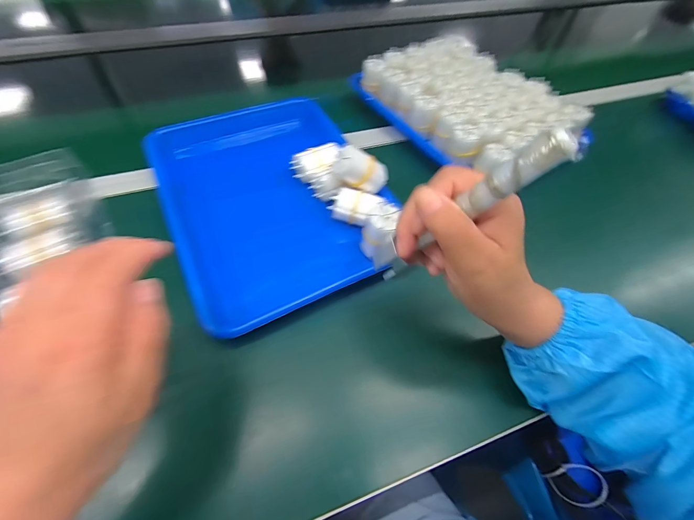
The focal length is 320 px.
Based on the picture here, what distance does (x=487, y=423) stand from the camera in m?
0.328

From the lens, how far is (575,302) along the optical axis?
0.818ft

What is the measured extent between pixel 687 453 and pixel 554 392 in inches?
3.46

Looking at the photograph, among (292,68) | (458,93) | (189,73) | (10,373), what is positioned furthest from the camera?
(292,68)

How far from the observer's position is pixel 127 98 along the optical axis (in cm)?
120.8

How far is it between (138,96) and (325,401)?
1405mm

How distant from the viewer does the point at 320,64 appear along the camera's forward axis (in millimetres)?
1512

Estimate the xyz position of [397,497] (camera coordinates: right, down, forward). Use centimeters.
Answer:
(6.1, 28.5, 38.3)

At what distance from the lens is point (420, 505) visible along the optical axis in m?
0.385

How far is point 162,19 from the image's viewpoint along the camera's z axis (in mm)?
1133

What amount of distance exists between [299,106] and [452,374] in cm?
42.9

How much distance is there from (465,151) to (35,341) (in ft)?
1.452

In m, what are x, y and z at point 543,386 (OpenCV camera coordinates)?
(0.157, 0.100, 0.254)

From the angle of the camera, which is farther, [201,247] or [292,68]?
[292,68]

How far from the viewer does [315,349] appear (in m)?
0.390

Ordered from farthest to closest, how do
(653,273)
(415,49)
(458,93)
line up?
(653,273), (415,49), (458,93)

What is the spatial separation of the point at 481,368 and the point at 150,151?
1.556ft

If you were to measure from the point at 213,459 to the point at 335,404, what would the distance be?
13.8cm

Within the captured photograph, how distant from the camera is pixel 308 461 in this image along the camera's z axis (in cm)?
35.8

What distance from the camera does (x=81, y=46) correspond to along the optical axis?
1009 mm

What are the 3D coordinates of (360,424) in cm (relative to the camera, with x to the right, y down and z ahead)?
(1.6, 19.4, 37.5)

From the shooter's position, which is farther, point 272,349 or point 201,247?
point 272,349

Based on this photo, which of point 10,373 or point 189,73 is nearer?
point 10,373
